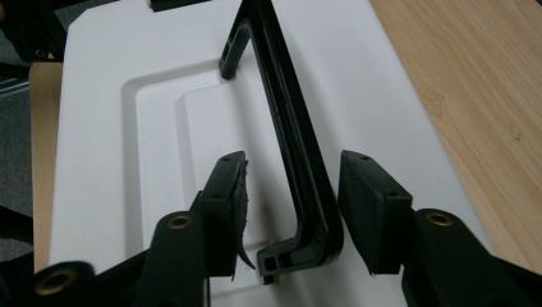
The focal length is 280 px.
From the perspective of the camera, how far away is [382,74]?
0.441 feet

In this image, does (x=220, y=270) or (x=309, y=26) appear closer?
(x=220, y=270)

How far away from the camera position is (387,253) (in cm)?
7.0

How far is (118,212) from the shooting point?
4.70 inches

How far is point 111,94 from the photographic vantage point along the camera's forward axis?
0.142m

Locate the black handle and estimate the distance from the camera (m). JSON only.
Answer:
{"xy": [292, 140], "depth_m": 0.087}

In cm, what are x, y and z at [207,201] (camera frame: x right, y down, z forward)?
(-1.6, 1.2, 7.0)

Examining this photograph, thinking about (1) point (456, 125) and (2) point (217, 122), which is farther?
(1) point (456, 125)

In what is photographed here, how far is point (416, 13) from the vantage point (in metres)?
0.332

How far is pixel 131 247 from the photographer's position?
0.116 metres

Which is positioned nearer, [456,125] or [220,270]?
[220,270]

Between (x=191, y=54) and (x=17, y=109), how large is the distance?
138.2 centimetres

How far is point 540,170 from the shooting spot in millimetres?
255

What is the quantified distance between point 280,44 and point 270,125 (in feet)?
0.133

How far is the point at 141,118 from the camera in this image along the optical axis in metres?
0.142

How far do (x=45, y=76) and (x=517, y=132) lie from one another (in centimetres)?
52.5

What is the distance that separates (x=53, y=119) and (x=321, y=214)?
359 mm

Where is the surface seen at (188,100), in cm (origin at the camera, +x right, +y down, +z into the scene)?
(-4.0, -2.7, 13.8)
